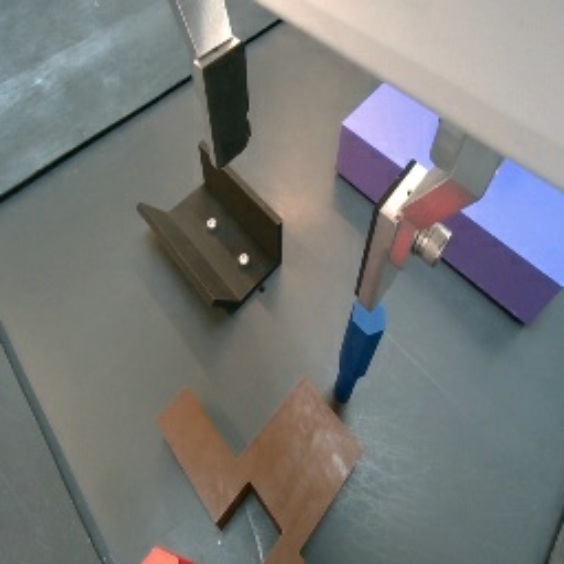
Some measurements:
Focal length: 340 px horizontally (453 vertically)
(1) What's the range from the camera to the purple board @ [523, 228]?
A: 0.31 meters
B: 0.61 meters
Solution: A
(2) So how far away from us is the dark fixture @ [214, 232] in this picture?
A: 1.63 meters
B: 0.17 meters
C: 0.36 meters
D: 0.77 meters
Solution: C
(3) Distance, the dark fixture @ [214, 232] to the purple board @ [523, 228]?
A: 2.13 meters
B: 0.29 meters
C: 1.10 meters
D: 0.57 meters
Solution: B
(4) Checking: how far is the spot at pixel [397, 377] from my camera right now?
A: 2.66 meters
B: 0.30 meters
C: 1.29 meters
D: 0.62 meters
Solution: B
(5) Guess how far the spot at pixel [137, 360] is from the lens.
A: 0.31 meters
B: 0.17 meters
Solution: A
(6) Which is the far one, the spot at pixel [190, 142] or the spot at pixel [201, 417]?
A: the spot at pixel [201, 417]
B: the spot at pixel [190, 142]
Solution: B
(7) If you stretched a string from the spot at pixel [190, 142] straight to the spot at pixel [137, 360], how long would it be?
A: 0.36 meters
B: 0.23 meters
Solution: B
